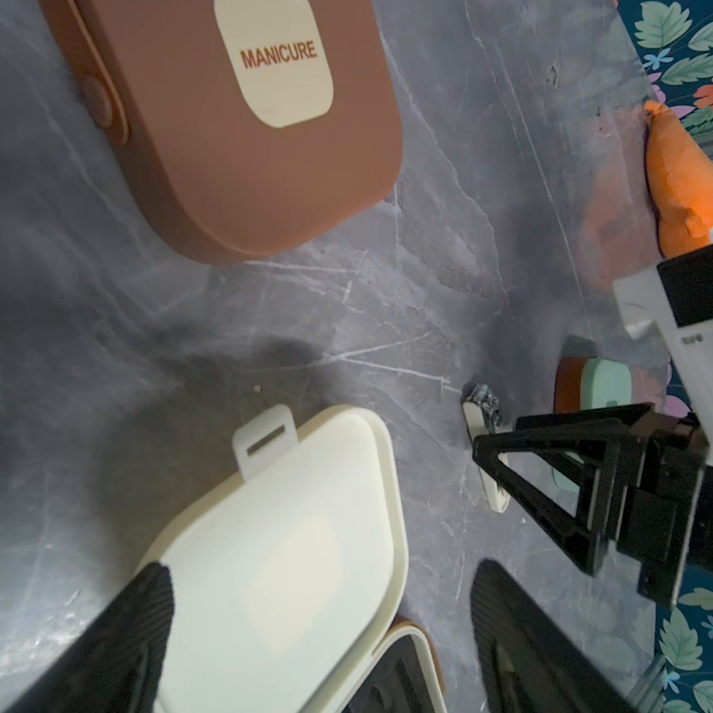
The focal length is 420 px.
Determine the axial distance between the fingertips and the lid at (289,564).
47 millimeters
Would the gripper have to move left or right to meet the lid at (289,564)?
left
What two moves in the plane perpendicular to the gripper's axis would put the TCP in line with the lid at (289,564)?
left 16 millimeters / down 57 millimeters
